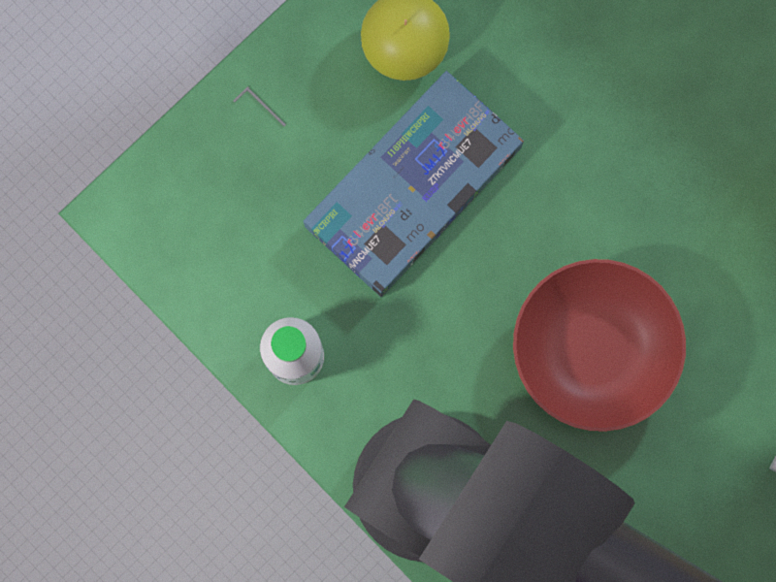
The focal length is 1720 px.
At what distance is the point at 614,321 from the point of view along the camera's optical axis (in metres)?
1.583

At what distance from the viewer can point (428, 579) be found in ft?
5.105

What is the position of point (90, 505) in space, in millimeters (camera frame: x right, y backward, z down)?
(-403, -2333, 291)

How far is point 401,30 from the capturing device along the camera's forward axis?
1547 mm

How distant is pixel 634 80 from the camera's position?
161.8cm

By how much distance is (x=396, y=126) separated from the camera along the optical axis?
5.169 ft

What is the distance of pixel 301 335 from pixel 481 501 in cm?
38.7

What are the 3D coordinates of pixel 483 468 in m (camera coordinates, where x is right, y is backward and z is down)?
(0.063, -1.140, 0.118)

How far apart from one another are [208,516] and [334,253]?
0.838 metres

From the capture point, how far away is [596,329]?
1.582 metres

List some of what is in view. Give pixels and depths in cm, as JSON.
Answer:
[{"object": "box", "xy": [413, 183], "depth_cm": 156.8}, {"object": "bottle", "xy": [292, 351], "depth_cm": 146.8}]

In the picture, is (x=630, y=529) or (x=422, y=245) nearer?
(x=630, y=529)

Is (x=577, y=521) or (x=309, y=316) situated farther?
(x=309, y=316)

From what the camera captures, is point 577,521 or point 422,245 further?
point 422,245

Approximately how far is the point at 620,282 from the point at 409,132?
236 millimetres

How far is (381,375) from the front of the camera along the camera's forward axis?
1581mm

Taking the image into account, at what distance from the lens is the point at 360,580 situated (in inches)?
91.32

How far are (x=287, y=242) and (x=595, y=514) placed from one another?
1.867ft
